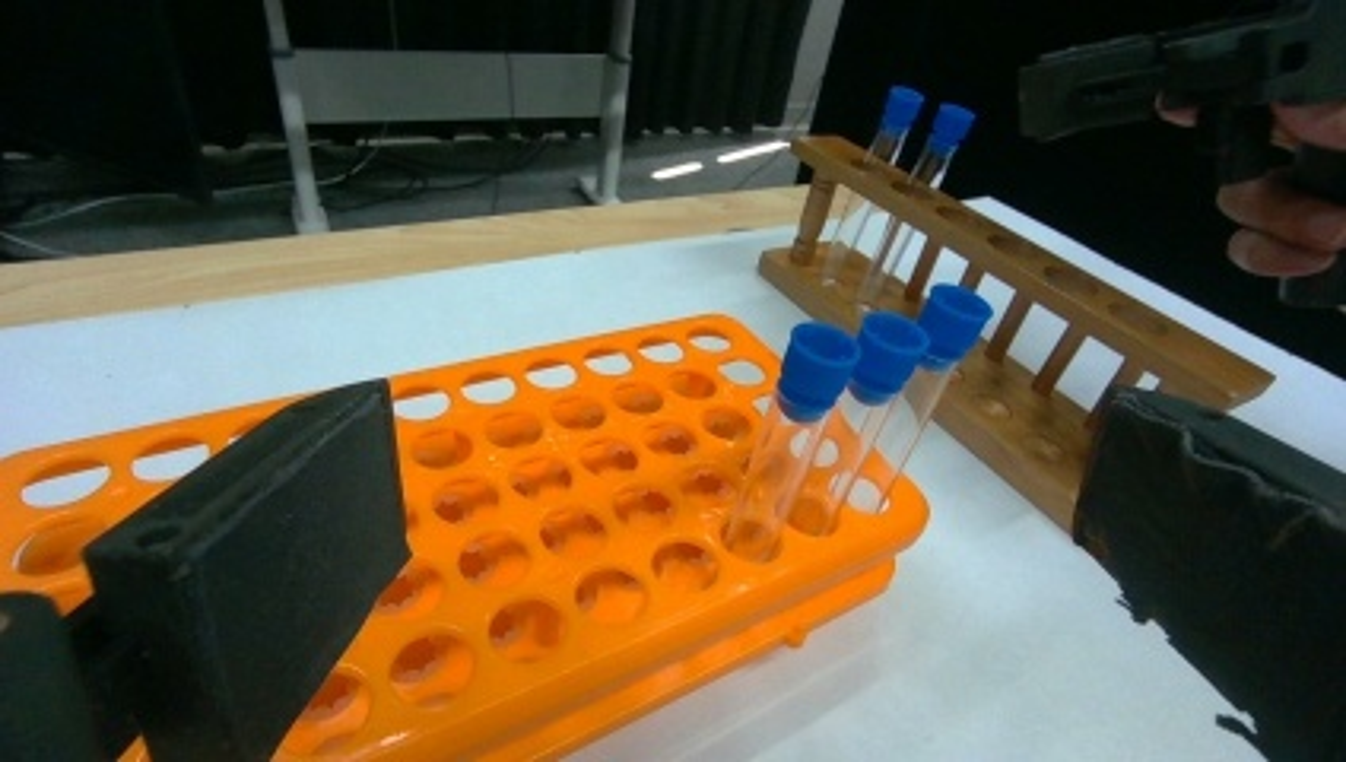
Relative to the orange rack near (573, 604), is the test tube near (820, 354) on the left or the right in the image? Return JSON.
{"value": "right"}
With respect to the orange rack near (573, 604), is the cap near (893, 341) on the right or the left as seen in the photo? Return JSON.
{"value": "right"}
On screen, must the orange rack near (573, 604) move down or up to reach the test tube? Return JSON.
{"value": "up"}
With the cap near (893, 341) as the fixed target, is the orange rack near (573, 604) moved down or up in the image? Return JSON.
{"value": "up"}
